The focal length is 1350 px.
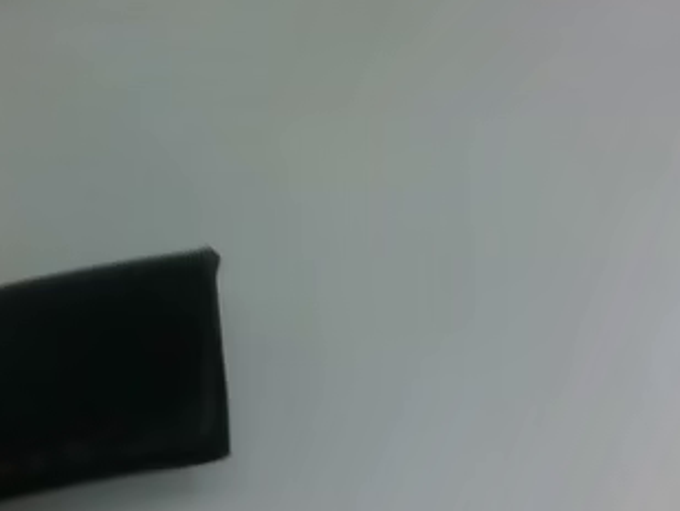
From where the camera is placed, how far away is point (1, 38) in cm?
53.4

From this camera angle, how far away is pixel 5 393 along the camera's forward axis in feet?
1.426

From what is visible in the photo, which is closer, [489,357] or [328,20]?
[489,357]

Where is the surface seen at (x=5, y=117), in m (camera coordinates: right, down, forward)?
(-0.129, -0.053, 0.516)

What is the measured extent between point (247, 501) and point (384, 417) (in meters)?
0.054

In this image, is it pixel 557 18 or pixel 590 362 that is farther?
pixel 557 18

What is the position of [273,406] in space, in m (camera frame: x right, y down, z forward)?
(-0.023, 0.052, 0.460)

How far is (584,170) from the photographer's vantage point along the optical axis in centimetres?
50.8

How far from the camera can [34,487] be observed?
42.3cm

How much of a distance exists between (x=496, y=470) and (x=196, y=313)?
11.2 centimetres

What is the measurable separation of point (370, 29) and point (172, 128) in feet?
0.296

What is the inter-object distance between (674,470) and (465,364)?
0.250ft

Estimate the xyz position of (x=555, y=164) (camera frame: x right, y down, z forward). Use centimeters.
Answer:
(8.1, -3.4, 50.9)

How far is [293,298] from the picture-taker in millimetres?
480

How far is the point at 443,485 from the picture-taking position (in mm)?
447

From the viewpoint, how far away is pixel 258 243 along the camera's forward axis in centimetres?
49.1

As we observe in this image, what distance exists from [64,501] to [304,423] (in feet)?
0.274

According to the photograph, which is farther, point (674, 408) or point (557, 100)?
point (557, 100)

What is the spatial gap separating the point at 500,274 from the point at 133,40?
0.573 ft

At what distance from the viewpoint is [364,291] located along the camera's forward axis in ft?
1.582

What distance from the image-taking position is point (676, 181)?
1.661 ft
